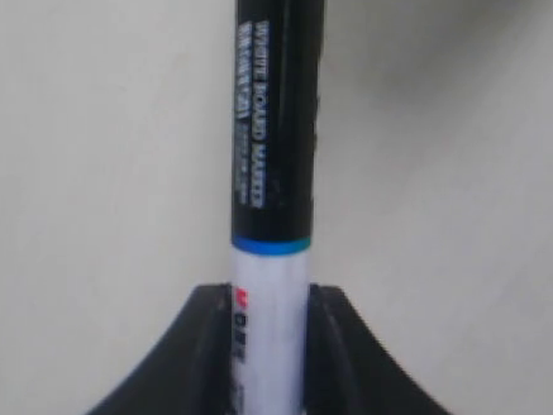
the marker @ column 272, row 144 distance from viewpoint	92 mm.
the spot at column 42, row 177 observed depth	252 mm.
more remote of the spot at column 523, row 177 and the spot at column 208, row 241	The spot at column 208, row 241.
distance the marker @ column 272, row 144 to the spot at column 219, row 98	97 mm.
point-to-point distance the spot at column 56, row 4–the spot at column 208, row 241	110 mm.
